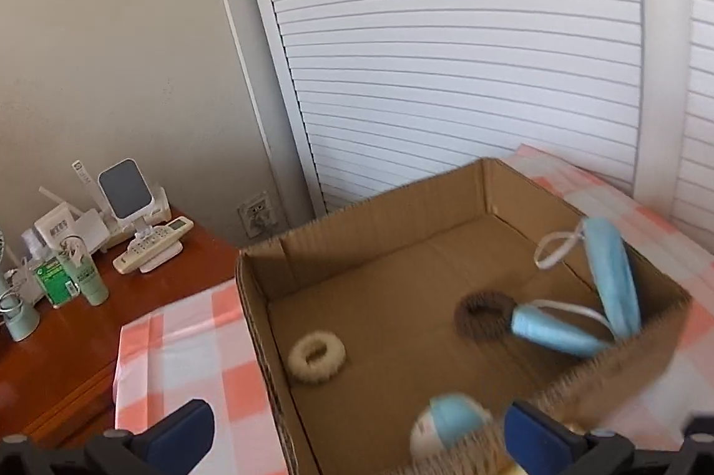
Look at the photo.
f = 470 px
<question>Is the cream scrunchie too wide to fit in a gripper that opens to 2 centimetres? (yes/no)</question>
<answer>Yes</answer>
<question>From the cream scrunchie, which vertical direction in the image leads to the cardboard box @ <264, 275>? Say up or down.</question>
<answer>Up</answer>
